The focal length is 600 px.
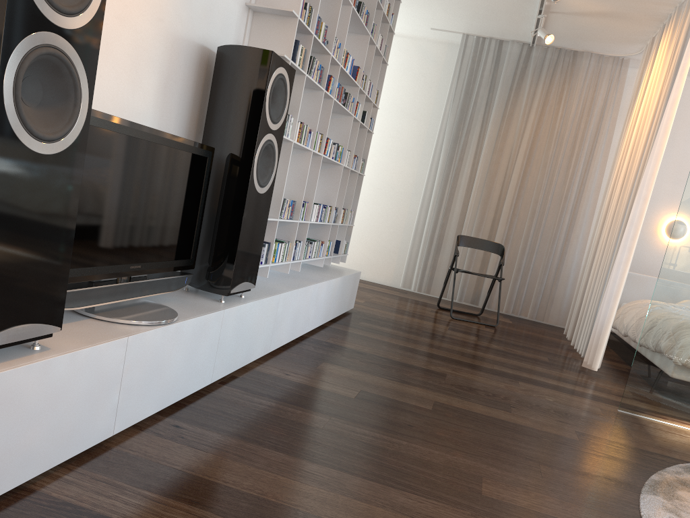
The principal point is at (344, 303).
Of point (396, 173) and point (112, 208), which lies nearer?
point (112, 208)

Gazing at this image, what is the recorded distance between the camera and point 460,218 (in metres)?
6.40

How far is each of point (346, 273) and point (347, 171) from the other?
744 mm

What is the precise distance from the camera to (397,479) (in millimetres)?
1929

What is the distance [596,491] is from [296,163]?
2213 mm

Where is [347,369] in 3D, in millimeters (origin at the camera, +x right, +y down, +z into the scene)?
(12, 339, 3090)

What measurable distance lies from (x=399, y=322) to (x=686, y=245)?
2.15 m

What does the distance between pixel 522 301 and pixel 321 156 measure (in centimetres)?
358

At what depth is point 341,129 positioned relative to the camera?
3.97m

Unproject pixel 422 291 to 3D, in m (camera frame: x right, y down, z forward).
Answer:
(0.86, -0.13, 6.57)

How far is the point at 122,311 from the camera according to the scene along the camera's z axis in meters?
1.91

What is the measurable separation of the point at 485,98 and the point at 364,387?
4.45 m

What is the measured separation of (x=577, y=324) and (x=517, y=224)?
1.57 m

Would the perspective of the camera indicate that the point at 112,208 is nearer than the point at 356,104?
Yes

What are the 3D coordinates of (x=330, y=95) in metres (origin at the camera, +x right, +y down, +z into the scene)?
(-0.08, -1.18, 3.37)

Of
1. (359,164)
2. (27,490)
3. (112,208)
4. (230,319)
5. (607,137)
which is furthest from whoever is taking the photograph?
(607,137)

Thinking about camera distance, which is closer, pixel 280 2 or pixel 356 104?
pixel 280 2

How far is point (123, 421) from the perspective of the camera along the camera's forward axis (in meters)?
1.80

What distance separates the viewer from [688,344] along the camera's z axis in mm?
3308

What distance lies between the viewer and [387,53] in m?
4.50

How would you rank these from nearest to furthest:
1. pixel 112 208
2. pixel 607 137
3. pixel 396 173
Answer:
pixel 112 208
pixel 607 137
pixel 396 173

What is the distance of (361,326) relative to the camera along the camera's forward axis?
4.30 metres

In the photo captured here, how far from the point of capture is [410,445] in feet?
7.34
